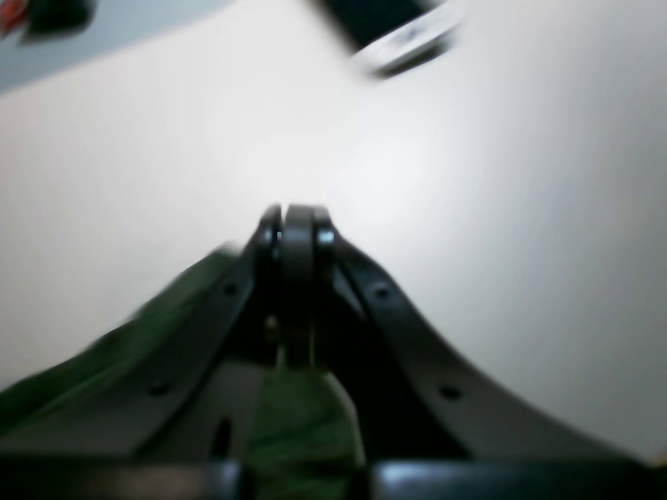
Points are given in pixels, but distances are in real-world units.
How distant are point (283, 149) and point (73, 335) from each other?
256 mm

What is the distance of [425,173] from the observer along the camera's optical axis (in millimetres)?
378

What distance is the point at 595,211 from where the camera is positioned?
0.371m

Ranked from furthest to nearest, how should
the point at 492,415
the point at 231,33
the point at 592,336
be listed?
1. the point at 231,33
2. the point at 592,336
3. the point at 492,415

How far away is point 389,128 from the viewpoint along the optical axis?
0.396 meters

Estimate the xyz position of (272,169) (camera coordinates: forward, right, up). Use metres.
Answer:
(0.381, -0.062, 0.081)

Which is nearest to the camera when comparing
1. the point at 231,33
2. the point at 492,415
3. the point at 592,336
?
the point at 492,415

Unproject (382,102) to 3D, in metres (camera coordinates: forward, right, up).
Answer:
(0.406, 0.051, 0.156)

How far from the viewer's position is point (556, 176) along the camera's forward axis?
375 mm

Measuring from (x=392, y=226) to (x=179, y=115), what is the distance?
0.863ft

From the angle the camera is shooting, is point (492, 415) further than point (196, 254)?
No

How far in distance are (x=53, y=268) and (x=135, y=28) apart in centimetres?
32.9

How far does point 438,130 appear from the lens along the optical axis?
0.392 metres

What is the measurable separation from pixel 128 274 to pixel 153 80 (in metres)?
0.245

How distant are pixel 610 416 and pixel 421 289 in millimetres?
164

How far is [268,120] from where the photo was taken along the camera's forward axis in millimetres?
405

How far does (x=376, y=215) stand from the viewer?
363mm

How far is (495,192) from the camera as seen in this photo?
372 millimetres

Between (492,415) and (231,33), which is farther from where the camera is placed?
(231,33)

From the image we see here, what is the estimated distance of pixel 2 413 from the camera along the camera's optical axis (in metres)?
0.264

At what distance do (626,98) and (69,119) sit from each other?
1.942ft

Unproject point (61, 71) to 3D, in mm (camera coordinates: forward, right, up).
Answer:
(438, -332, 217)
